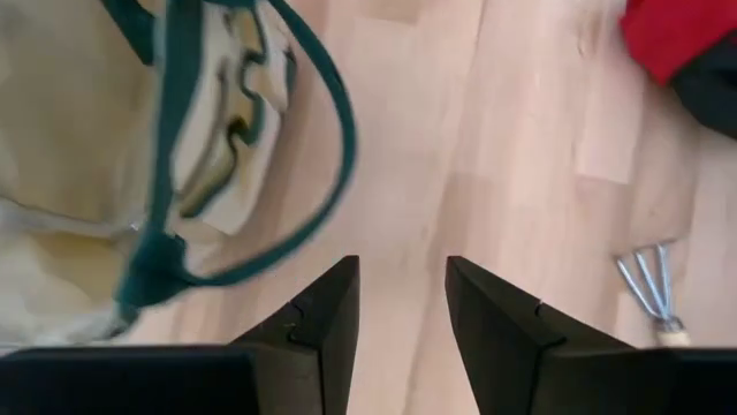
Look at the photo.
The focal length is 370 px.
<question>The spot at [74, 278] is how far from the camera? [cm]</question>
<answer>15.9 cm</answer>
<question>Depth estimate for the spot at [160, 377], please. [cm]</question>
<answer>3.5 cm</answer>
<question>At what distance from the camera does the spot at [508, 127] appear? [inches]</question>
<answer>10.9 in</answer>
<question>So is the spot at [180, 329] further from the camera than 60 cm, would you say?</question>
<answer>nope</answer>
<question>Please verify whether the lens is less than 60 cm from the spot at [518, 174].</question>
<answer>yep</answer>
